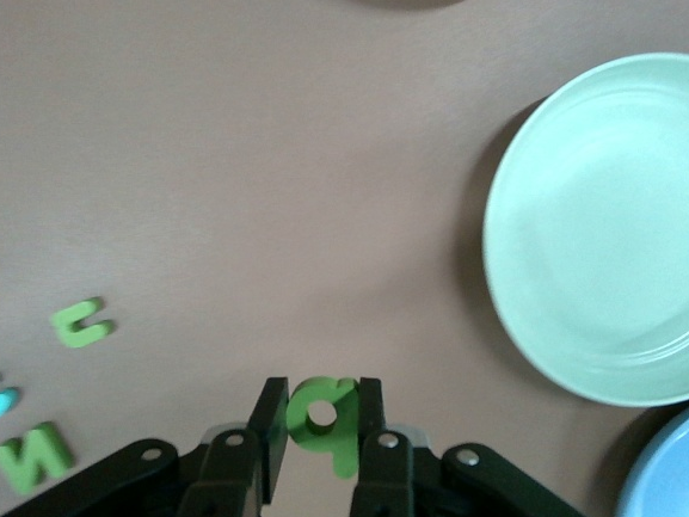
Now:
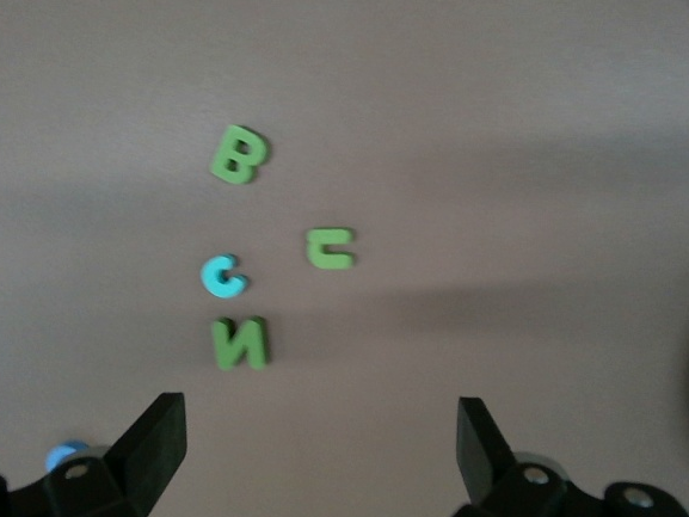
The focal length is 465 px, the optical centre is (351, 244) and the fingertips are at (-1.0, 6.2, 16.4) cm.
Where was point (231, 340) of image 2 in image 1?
[20, 459]
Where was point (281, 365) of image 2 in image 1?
[87, 461]
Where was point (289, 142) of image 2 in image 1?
[0, 240]
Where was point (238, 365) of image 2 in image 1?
[39, 482]
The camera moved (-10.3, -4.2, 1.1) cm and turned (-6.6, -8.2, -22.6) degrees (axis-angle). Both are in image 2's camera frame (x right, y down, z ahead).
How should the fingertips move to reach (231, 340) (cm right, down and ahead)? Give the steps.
In image 1: (20, 459)
Lens distortion: small
Corrected for the turn = (20, 459) rotated by (6.6, 8.2, 22.6) degrees = (79, 270)
Disparity in x = 79 - 231 = -152 px
Pixels from centre = 79 - 351 = -272 px
Depth = (focal length × move right - pixels from centre × move ahead) / disparity = (465 × (-10.3) - (-272) × 1.1) / (-152) = (-4789.5 - (-299.2)) / (-152) = -4490.3 / (-152) = 29.5 cm
Right of the camera = (x - centre x) × depth / focal length = (231 - 351) × 29.5 / 465 = -7.6 cm
Down from the camera = (y - centre y) × depth / focal length = (340 - 244) × 29.5 / 465 = 6.1 cm
From the fingertips = (right, down, depth) - fingertips = (-7.6, 6.1, 29.5) - (-1.0, 6.2, 16.4) = (-6.6, -0.1, 13.1) cm
Between the fingers? no
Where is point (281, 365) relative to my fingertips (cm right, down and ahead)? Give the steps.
In image 1: (87, 461)
Lens distortion: small
Corrected for the turn = (87, 461) rotated by (6.6, 8.2, 22.6) degrees = (129, 295)
Disparity in x = 129 - 281 = -152 px
Pixels from centre = 129 - 351 = -222 px
Depth = (focal length × move right - pixels from centre × move ahead) / disparity = (465 × (-10.3) - (-222) × 1.1) / (-152) = (-4789.5 - (-244.2)) / (-152) = -4545.3 / (-152) = 29.9 cm
Right of the camera = (x - centre x) × depth / focal length = (281 - 351) × 29.9 / 465 = -4.5 cm
Down from the camera = (y - centre y) × depth / focal length = (365 - 244) × 29.9 / 465 = 7.8 cm
From the fingertips = (right, down, depth) - fingertips = (-4.5, 7.8, 29.9) - (-1.0, 6.2, 16.4) = (-3.5, 1.6, 13.5) cm
Between the fingers? no
